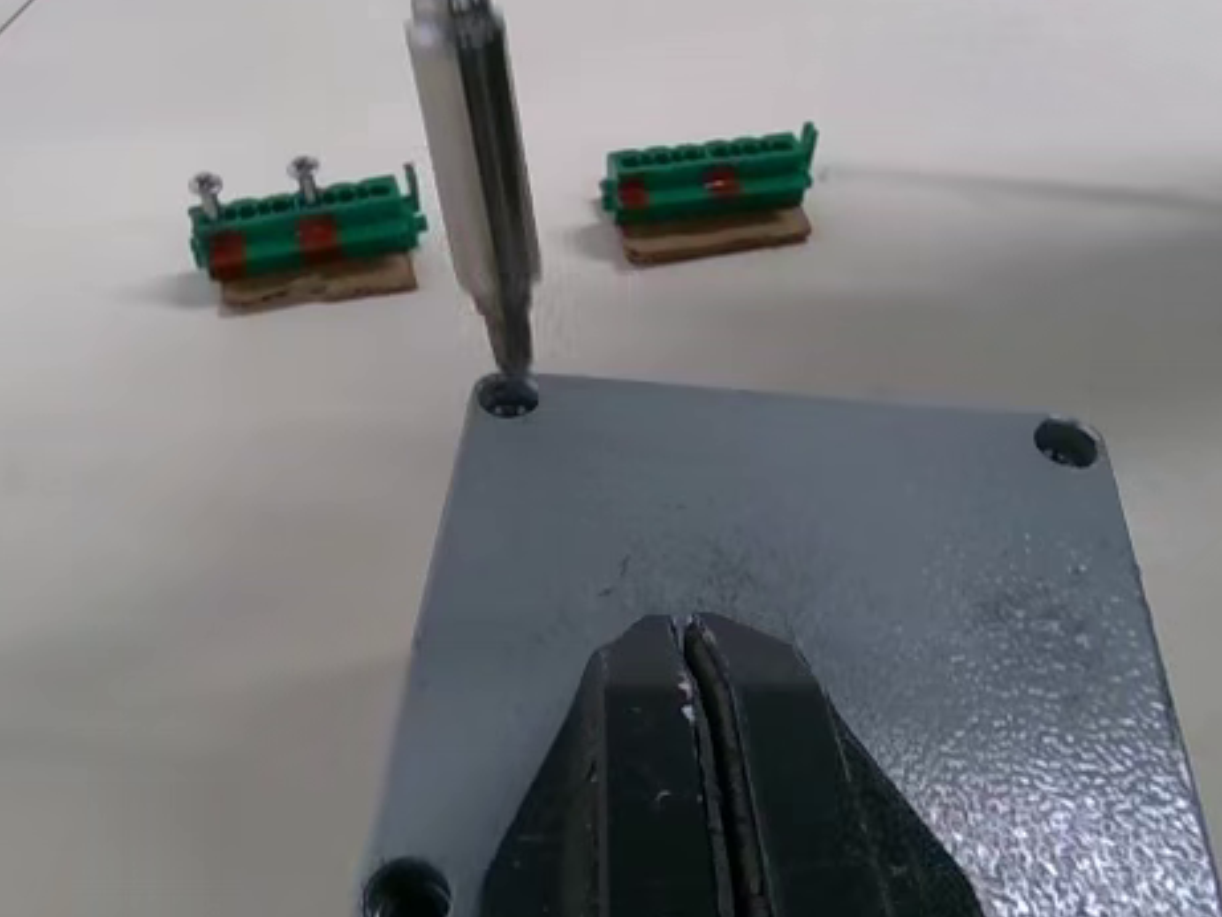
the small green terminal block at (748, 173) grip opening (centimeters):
1.6
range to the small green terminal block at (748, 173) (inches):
9.0
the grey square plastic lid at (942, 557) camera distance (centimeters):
11.2
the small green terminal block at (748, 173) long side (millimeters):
46
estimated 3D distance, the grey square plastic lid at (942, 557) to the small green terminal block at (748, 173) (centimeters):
14.3
